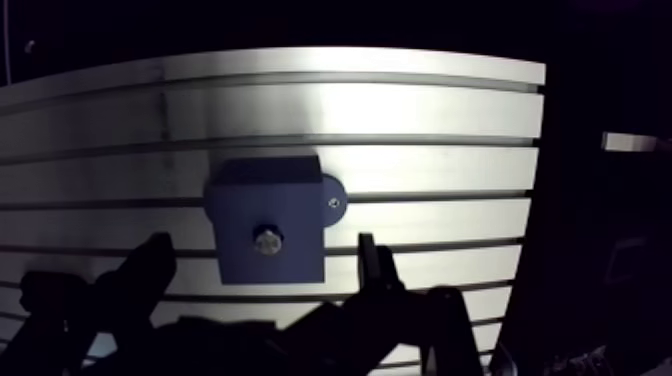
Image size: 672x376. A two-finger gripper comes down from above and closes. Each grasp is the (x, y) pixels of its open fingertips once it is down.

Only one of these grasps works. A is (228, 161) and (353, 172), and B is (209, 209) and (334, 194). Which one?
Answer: B

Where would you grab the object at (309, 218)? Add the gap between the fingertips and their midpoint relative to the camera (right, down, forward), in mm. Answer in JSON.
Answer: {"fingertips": [[207, 200], [333, 203]], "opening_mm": 89, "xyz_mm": [-44, 3, 265]}

